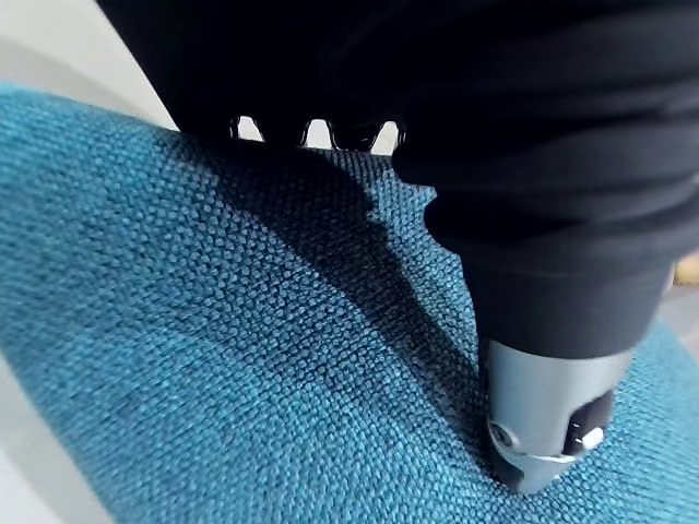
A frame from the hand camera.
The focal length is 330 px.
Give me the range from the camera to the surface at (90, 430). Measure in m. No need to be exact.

~0.09m

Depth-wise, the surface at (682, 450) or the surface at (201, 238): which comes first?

The surface at (201, 238)

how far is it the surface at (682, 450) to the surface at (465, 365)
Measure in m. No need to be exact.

~0.09m

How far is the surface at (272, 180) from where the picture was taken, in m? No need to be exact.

~0.09m

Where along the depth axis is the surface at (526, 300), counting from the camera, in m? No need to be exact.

~0.06m

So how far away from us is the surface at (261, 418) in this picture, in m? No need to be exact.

~0.09m

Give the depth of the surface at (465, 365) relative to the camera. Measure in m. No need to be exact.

~0.10m

